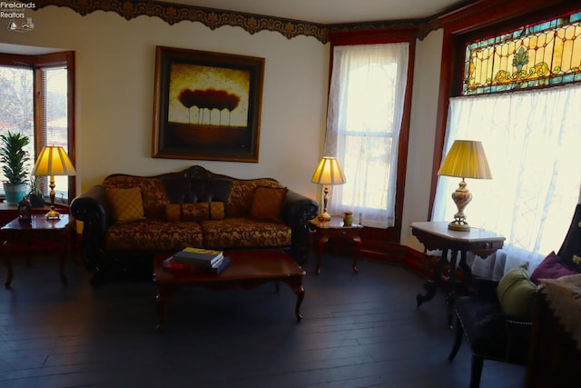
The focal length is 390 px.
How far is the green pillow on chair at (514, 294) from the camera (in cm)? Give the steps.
Edges: (523, 263), (523, 318)
Physical span ≈ 31.6 cm
Span in the image = 318 − 263 = 55 px
Distance from the camera = focal length × physical span / span in the image = 390 × 31.6 / 55 = 224.1 cm
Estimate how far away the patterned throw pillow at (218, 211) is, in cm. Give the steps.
Edges: (217, 201), (217, 220)
Physical span ≈ 20.3 cm
Span in the image = 220 − 201 = 19 px
Distance from the camera = focal length × physical span / span in the image = 390 × 20.3 / 19 = 416.7 cm
